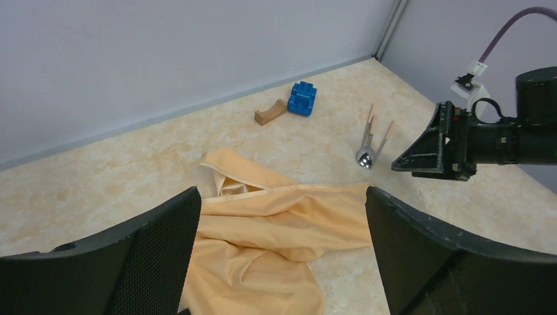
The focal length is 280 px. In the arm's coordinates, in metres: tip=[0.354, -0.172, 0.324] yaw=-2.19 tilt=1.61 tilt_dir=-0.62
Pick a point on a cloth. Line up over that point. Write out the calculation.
Cloth: at (273, 221)
Going straight down, the gripper lands: below the picture
Error right in the picture ≈ 0.020 m
Error up in the picture ≈ 0.139 m
Picture right, in the arm's axes = (cos(yaw), sin(yaw)) = (cos(-2.19), sin(-2.19)) = (-0.580, -0.814)
Picture up, in the arm's axes = (-sin(yaw), cos(yaw)) = (0.814, -0.580)
Move = error right · picture right + error up · picture up = 0.020 · (-0.580, -0.814) + 0.139 · (0.814, -0.580) = (0.102, -0.097) m
Target = tip + move = (0.354, -0.172) + (0.102, -0.097) = (0.456, -0.269) m
Length of the move = √(0.102² + (-0.097)²) = 0.141 m
Lined up to begin with (within 0.02 m)? 0.141 ≥ 0.02, so no
